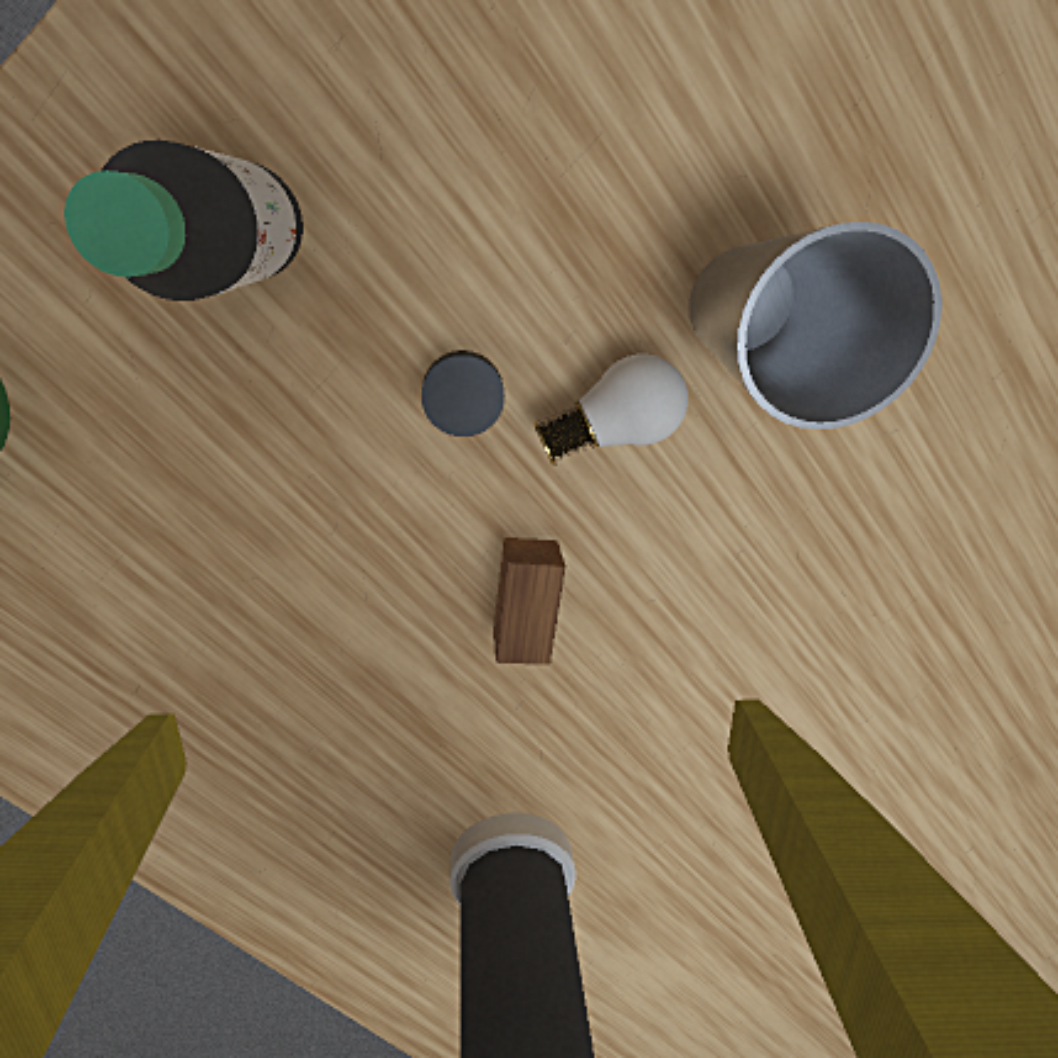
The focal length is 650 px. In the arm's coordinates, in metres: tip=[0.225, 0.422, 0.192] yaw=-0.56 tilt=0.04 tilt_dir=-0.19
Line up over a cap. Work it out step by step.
Cap: pixel (462, 393)
Spot straight below the gripper: (457, 402)
Error right in the picture ~ 0.003 m
Error up in the picture ~ 0.005 m
Picture right, in the arm's axes = (cos(yaw), sin(yaw)) = (cos(-0.56), sin(-0.56)) = (0.847, -0.531)
Picture up, in the arm's axes = (-sin(yaw), cos(yaw)) = (0.531, 0.847)
Move = error right * picture right + error up * picture up = 0.003 * (0.847, -0.531) + 0.005 * (0.531, 0.847) = (0.005, 0.003) m
Target = tip + move = (0.225, 0.422) + (0.005, 0.003) = (0.230, 0.425) m
Distance to move = sqrt(0.005**2 + 0.003**2) = 0.006 m
Already lined up (within 0.02 m)? 0.006 < 0.02, so yes
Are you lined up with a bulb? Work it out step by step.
Bulb: pixel (622, 408)
Spot straight below the gripper: (457, 402)
Error right in the picture ~ 0.080 m
Error up in the picture ~ 0.003 m
Picture right, in the arm's axes = (cos(yaw), sin(yaw)) = (cos(-0.56), sin(-0.56)) = (0.847, -0.531)
Picture up, in the arm's axes = (-sin(yaw), cos(yaw)) = (0.531, 0.847)
Move = error right * picture right + error up * picture up = 0.080 * (0.847, -0.531) + 0.003 * (0.531, 0.847) = (0.069, -0.040) m
Target = tip + move = (0.225, 0.422) + (0.069, -0.040) = (0.294, 0.382) m
Distance to move = sqrt(0.069**2 + (-0.040)**2) = 0.080 m
Lined up (within 0.02 m)? 0.080 >= 0.02, so no
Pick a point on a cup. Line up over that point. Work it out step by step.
Cup: pixel (822, 321)
Spot straight below the gripper: (457, 402)
Error right in the picture ~ 0.178 m
Error up in the picture ~ 0.040 m
Picture right, in the arm's axes = (cos(yaw), sin(yaw)) = (cos(-0.56), sin(-0.56)) = (0.847, -0.531)
Picture up, in the arm's axes = (-sin(yaw), cos(yaw)) = (0.531, 0.847)
Move = error right * picture right + error up * picture up = 0.178 * (0.847, -0.531) + 0.040 * (0.531, 0.847) = (0.172, -0.061) m
Target = tip + move = (0.225, 0.422) + (0.172, -0.061) = (0.397, 0.361) m
Distance to move = sqrt(0.172**2 + (-0.061)**2) = 0.182 m
Already lined up (within 0.02 m)? 0.182 >= 0.02, so no
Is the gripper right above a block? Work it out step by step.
Block: pixel (529, 600)
Spot straight below the gripper: (457, 402)
Error right in the picture ~ 0.035 m
Error up in the picture ~ -0.111 m
Picture right, in the arm's axes = (cos(yaw), sin(yaw)) = (cos(-0.56), sin(-0.56)) = (0.847, -0.531)
Picture up, in the arm's axes = (-sin(yaw), cos(yaw)) = (0.531, 0.847)
Move = error right * picture right + error up * picture up = 0.035 * (0.847, -0.531) + (-0.111) * (0.531, 0.847) = (-0.029, -0.113) m
Target = tip + move = (0.225, 0.422) + (-0.029, -0.113) = (0.196, 0.309) m
Distance to move = sqrt((-0.029)**2 + (-0.113)**2) = 0.117 m
Lined up (within 0.02 m)? 0.117 >= 0.02, so no
